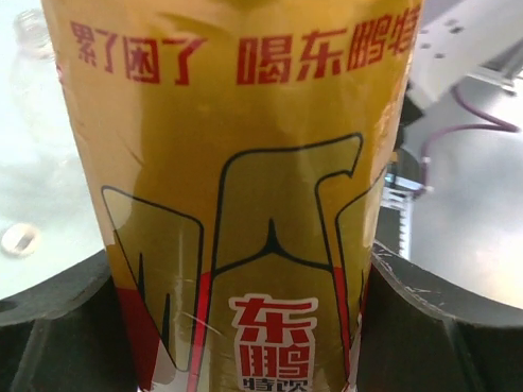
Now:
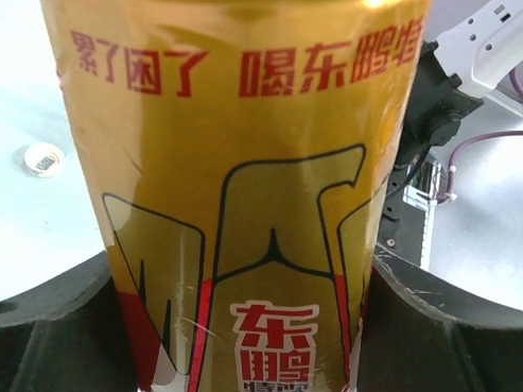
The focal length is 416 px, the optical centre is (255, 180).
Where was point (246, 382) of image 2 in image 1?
moved
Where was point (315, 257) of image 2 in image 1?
moved
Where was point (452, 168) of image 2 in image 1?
[426, 159]
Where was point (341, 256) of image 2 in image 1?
on the gripper
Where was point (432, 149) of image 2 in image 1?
[402, 145]
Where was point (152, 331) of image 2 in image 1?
on the gripper
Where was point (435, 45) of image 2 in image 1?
hidden
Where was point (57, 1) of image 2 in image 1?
moved
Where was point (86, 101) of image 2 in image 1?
moved
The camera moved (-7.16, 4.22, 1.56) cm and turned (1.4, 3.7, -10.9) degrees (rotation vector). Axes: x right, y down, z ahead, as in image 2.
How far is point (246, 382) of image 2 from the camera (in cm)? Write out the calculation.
In image 1: it moved, so can't triangulate
Depth ≈ 9.5 cm
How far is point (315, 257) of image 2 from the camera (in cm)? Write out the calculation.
In image 1: it moved, so can't triangulate
Depth ≈ 7.7 cm
